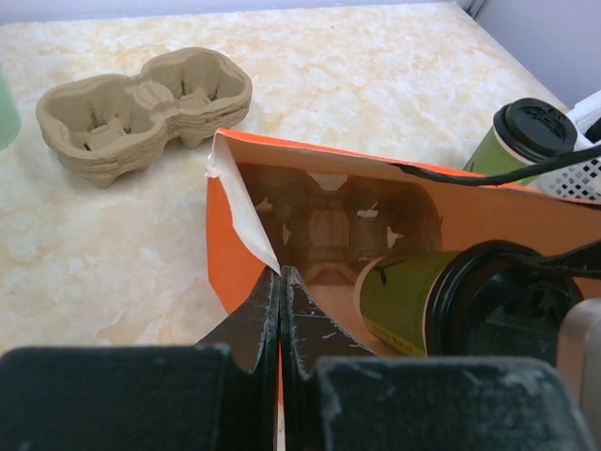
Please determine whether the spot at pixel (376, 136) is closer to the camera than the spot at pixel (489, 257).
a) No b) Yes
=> a)
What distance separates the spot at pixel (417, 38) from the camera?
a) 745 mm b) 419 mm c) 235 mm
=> a)
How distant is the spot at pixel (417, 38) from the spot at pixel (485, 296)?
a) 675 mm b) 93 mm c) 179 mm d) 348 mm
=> a)
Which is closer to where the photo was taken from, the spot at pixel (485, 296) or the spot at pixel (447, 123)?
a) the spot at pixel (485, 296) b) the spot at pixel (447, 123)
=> a)
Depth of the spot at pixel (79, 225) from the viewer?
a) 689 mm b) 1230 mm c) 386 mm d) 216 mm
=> c)
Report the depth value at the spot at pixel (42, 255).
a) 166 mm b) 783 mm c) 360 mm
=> c)
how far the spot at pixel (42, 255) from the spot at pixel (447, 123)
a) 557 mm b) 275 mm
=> a)
